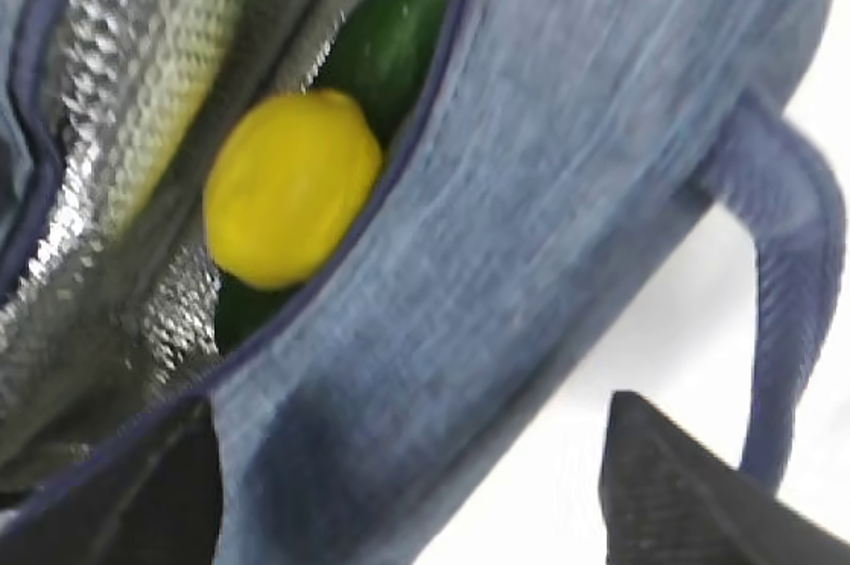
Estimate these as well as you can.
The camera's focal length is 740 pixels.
**Question:** Swinging the camera left or right: which one points it more at the lemon at pixel 291,187?
**Answer:** left

**Question:** Does the left half of the photo contain more or less of the lemon at pixel 291,187 than the right half?
**Answer:** more

